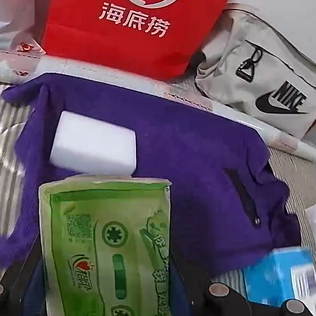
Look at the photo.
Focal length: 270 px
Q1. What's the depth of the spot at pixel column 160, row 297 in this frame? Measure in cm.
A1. Estimated at 10 cm.

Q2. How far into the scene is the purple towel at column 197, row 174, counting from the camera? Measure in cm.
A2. Close to 34 cm.

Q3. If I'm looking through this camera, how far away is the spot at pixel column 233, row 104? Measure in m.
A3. 0.44 m or so.

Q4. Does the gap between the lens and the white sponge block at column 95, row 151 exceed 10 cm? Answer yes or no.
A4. Yes

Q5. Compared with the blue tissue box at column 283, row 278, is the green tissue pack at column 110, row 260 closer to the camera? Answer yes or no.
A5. Yes

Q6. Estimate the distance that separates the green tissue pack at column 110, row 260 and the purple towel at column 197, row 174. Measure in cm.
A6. That's roughly 26 cm.

